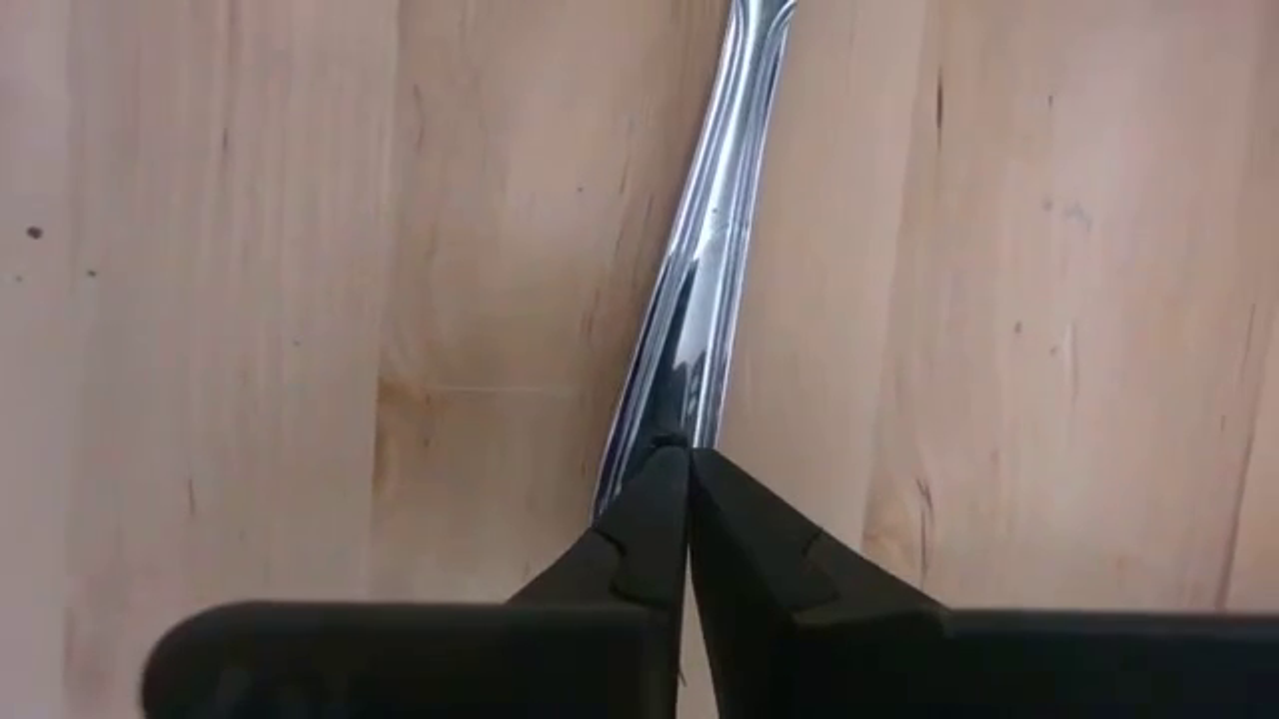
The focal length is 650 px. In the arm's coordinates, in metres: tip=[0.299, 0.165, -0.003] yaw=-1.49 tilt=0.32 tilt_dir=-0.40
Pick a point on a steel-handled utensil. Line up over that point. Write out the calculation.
Steel-handled utensil: at (676, 378)
Where the gripper would land: (685, 461)
Gap right in the image ~ -0.003 m
Gap up in the image ~ 0.016 m
Image right, in the arm's axes = (cos(yaw), sin(yaw)) = (cos(-1.49), sin(-1.49)) = (0.081, -0.997)
Image up, in the arm's axes = (-sin(yaw), cos(yaw)) = (0.997, 0.081)
Move = gap right * image right + gap up * image up = -0.003 * (0.081, -0.997) + 0.016 * (0.997, 0.081) = (0.016, 0.004) m
Target = tip + move = (0.299, 0.165) + (0.016, 0.004) = (0.315, 0.169) m
Distance to move = sqrt(0.016**2 + 0.004**2) = 0.016 m
Lined up already (within 0.02 m)? 0.016 < 0.02, so yes
